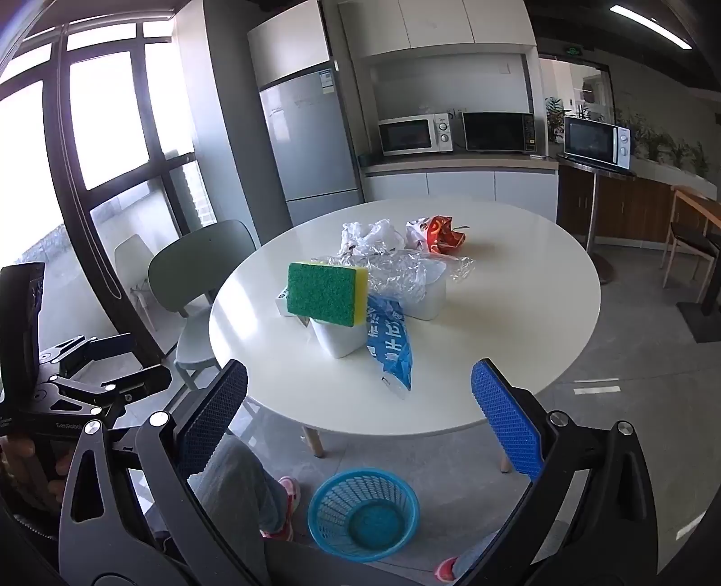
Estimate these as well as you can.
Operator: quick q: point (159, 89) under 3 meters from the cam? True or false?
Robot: true
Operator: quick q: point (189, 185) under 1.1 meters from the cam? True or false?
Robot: false
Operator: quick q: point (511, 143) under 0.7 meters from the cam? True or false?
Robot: false
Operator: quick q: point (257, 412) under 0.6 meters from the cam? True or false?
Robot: false
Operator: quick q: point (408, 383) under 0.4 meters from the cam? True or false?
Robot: true
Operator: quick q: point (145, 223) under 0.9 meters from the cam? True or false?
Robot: false
